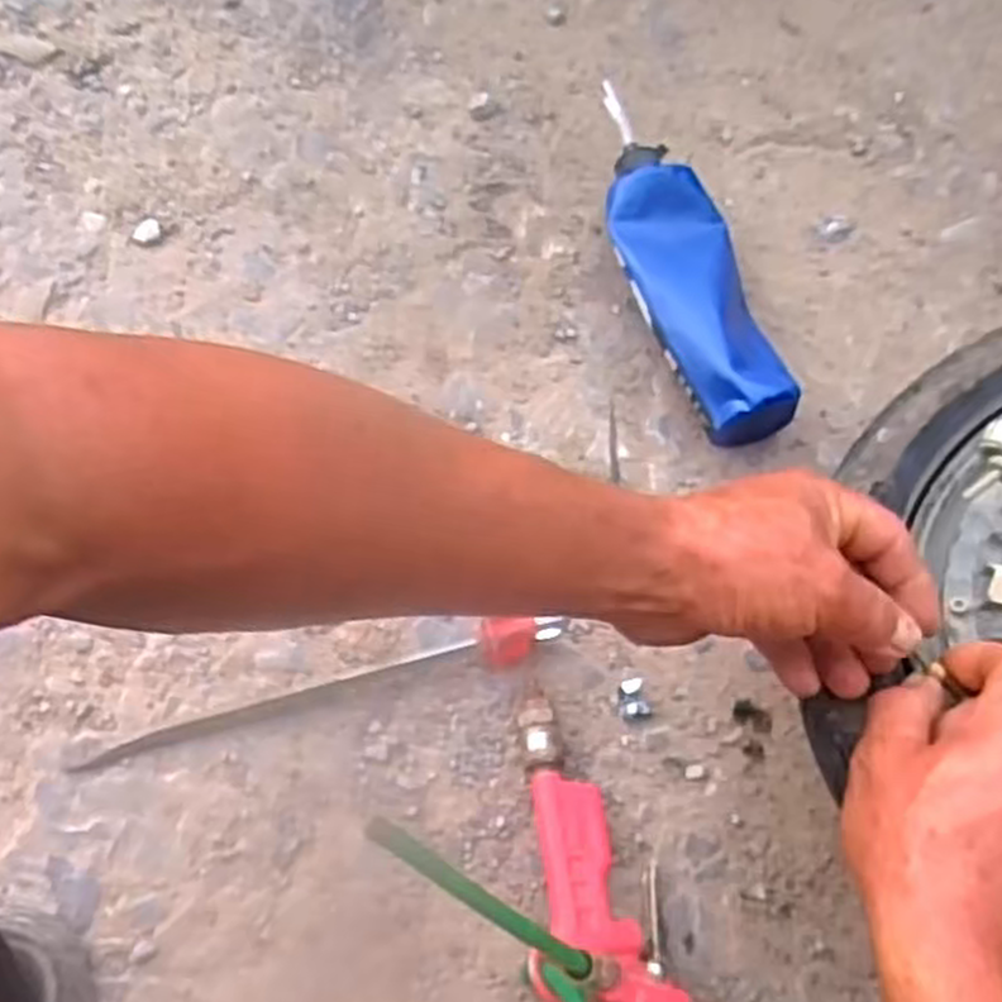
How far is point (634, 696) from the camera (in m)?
0.553
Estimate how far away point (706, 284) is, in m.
0.607
